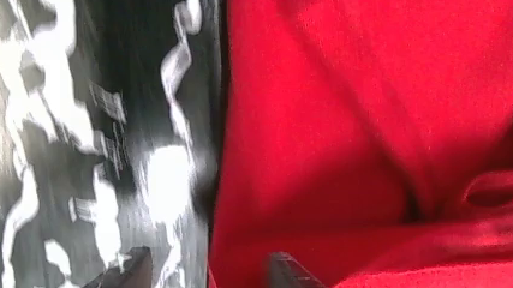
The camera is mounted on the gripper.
* **the red cloth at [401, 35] range from camera:** 14.1 cm
* **the red cloth left-right relation to gripper:** right
